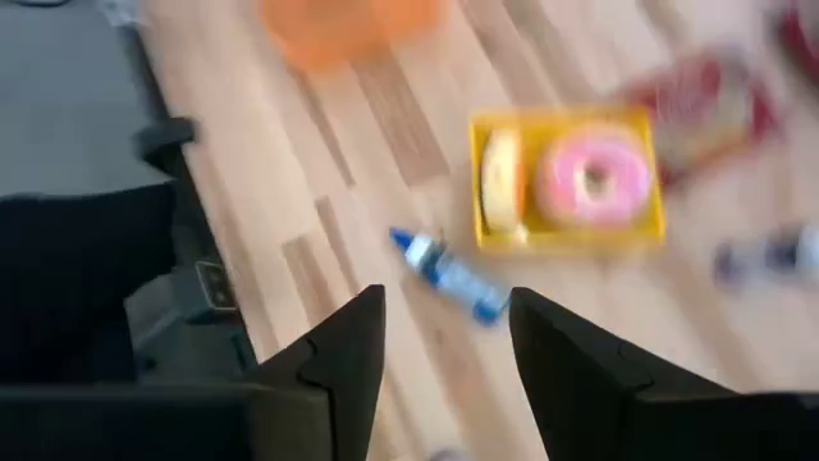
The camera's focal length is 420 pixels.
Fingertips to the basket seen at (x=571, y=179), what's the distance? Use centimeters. 26.1
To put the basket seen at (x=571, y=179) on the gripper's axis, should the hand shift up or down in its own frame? down
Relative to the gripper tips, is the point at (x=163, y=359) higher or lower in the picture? lower
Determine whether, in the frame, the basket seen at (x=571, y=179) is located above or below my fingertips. above
